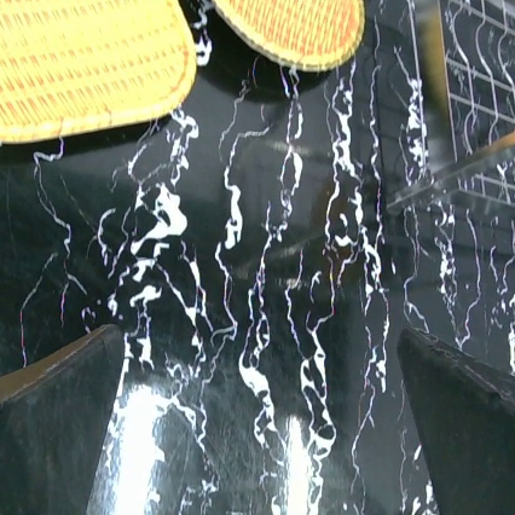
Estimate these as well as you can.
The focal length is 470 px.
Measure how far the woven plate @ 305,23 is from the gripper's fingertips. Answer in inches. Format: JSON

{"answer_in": 14.7}

